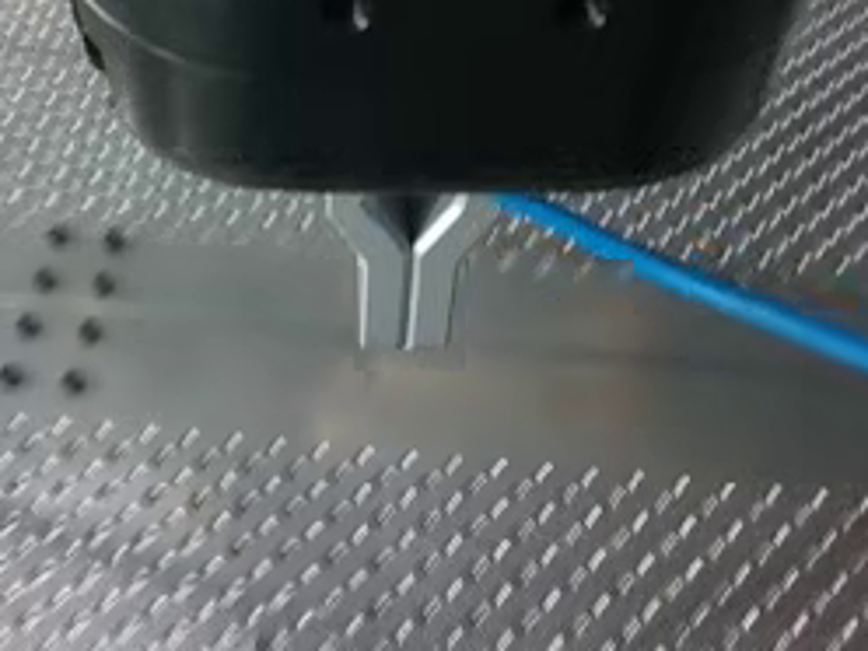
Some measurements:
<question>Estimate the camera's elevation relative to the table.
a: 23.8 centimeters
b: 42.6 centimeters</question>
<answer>b: 42.6 centimeters</answer>
